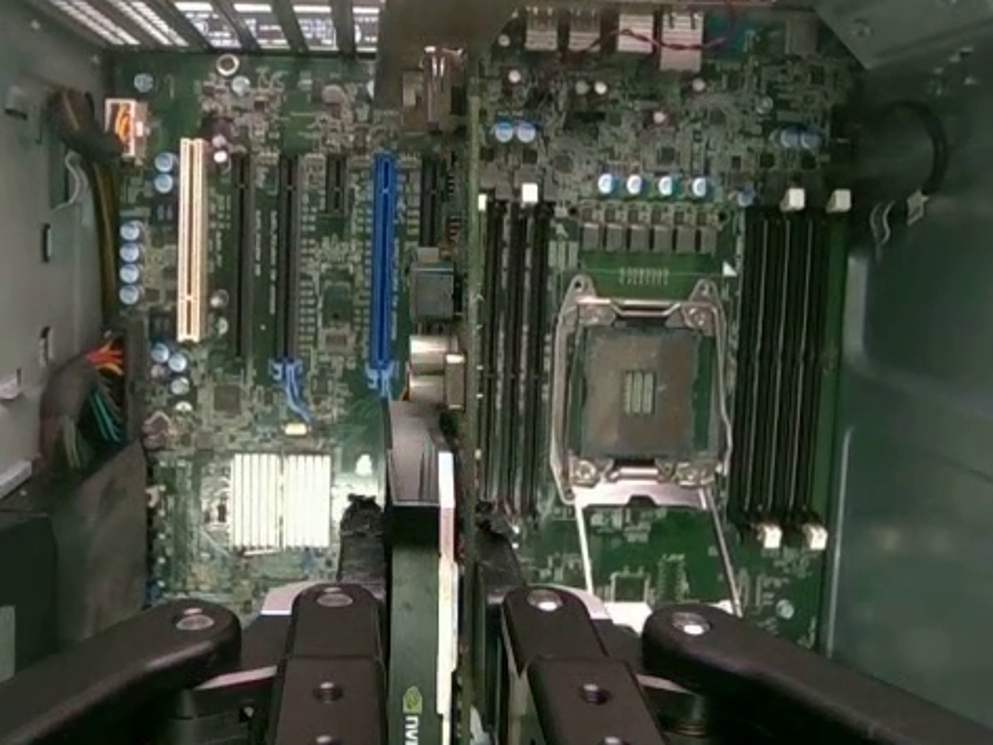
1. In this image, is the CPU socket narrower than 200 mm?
yes
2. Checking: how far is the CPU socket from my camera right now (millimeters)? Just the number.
369
